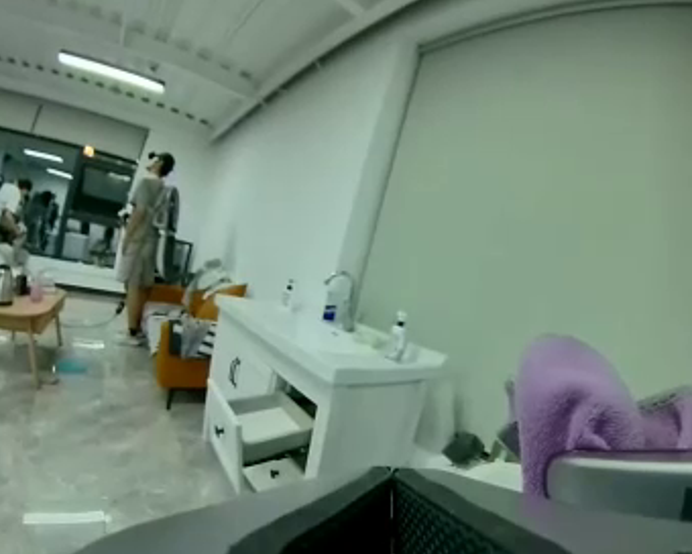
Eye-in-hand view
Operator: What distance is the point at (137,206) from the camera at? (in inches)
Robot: Estimated at 100.2 inches.
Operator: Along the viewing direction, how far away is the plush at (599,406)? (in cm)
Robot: The plush at (599,406) sits about 9.2 centimeters away.
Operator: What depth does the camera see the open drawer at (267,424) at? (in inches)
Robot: It's about 35.2 inches away.
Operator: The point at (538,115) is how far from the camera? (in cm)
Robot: Depth: 110.6 centimeters.
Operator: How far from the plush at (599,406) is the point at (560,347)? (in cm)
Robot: I get 4.8 centimeters.
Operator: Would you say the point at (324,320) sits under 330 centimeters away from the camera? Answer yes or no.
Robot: yes
